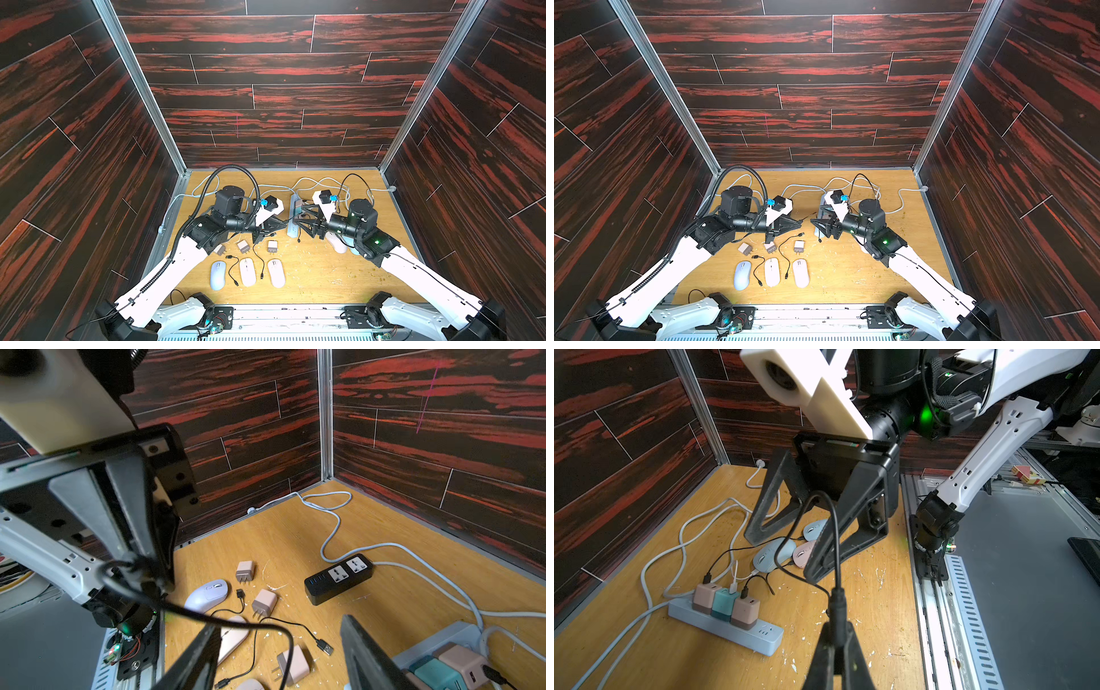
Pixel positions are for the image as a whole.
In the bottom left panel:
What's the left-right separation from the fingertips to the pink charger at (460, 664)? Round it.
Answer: right: 9 in
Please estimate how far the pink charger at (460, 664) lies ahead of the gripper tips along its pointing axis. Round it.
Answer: 3 in
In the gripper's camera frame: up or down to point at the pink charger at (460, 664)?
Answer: down
